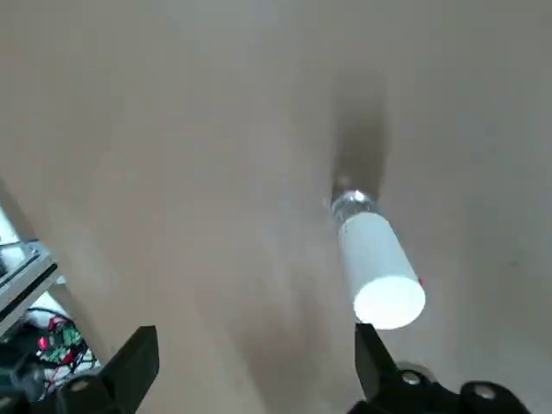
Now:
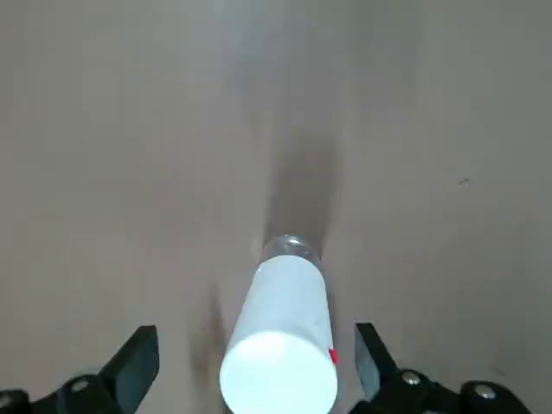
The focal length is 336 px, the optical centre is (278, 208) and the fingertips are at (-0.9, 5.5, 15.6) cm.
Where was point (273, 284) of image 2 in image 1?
[362, 239]
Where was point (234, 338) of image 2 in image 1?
[354, 287]
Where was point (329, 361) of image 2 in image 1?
[418, 284]
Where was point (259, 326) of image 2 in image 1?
[369, 276]
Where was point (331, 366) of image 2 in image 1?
[420, 287]
